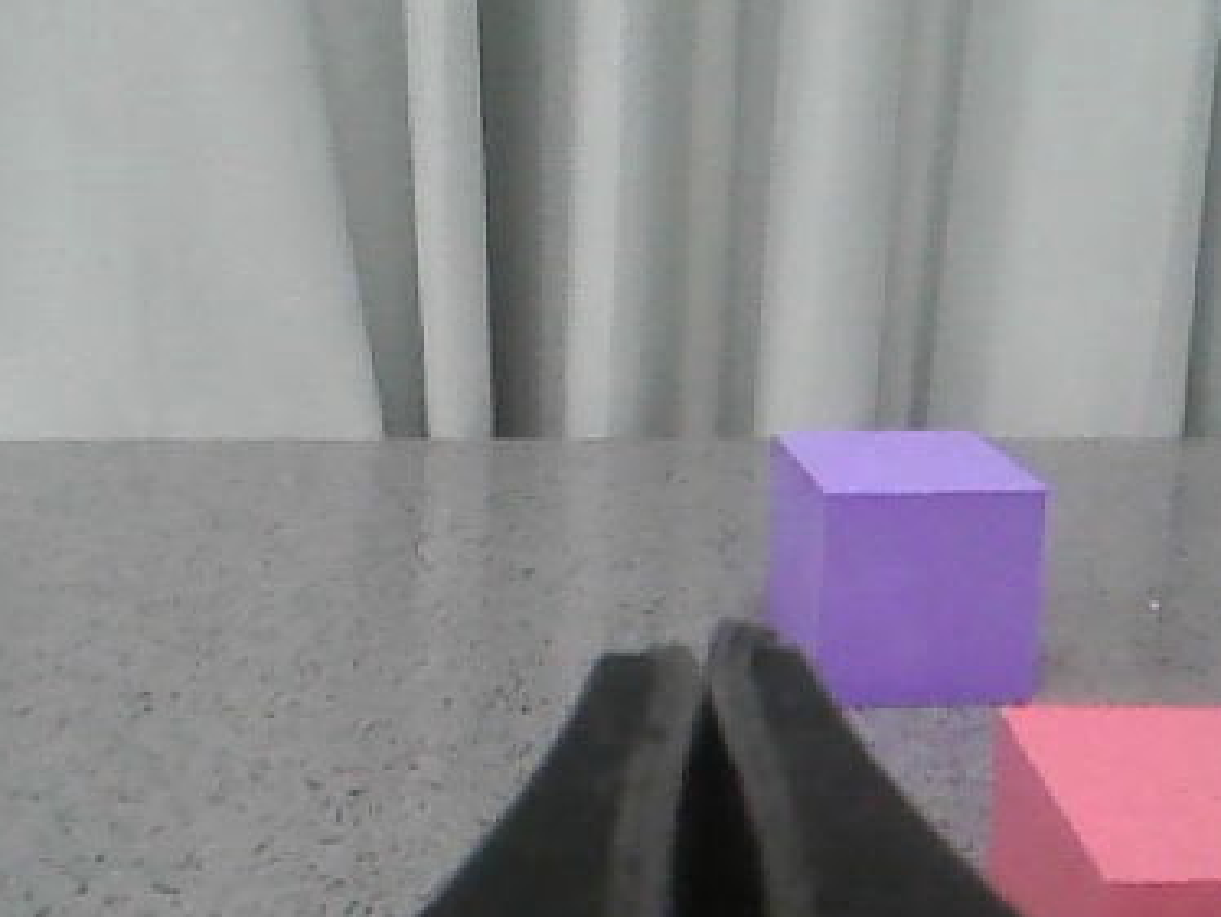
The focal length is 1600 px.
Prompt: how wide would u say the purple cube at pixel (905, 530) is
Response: 3 inches

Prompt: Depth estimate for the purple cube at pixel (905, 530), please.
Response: 16 inches

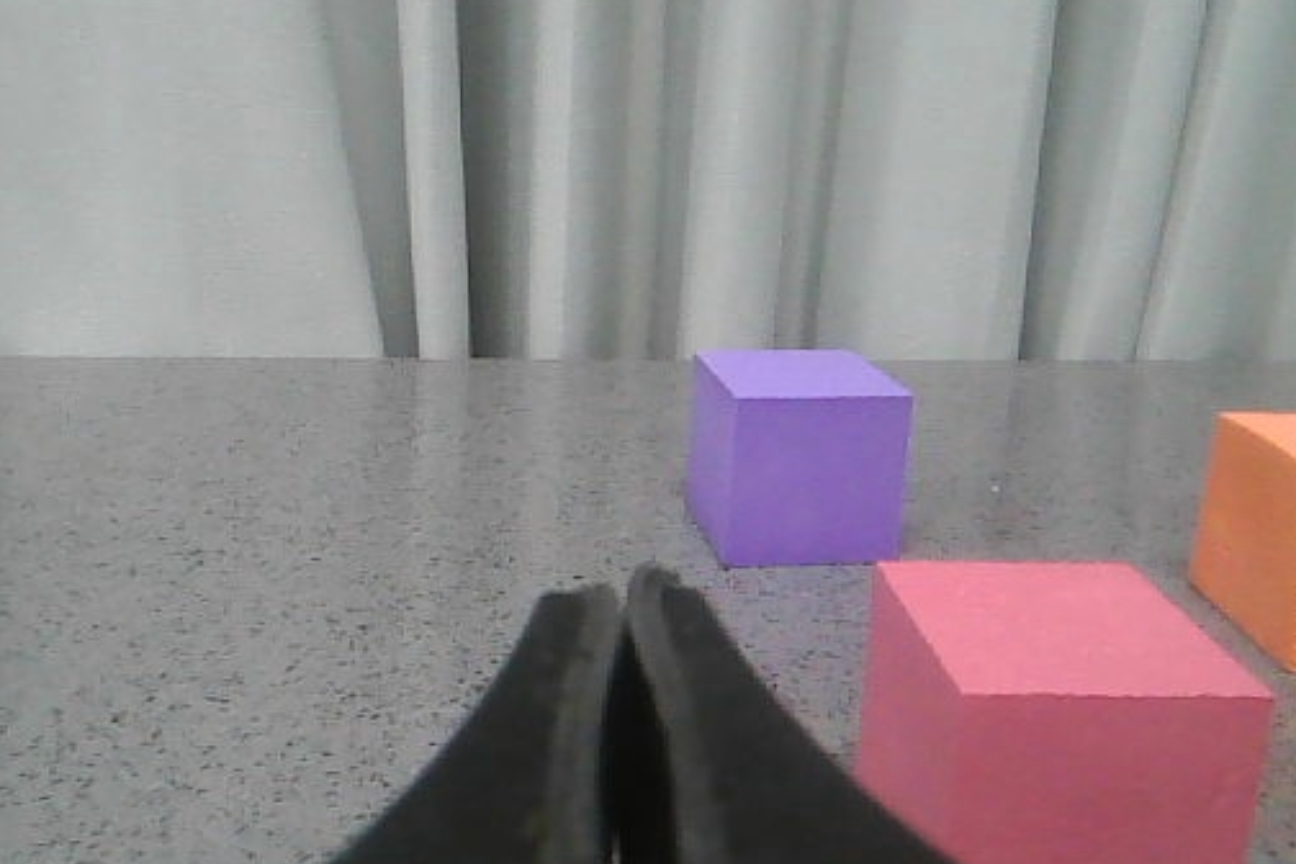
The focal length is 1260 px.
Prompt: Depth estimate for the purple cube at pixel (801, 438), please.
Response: 16 inches

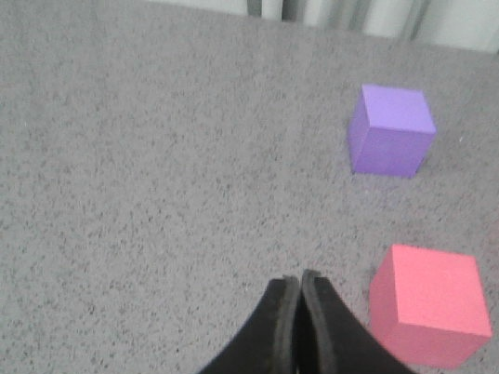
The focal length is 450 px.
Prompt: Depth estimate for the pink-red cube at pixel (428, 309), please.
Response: 11 inches

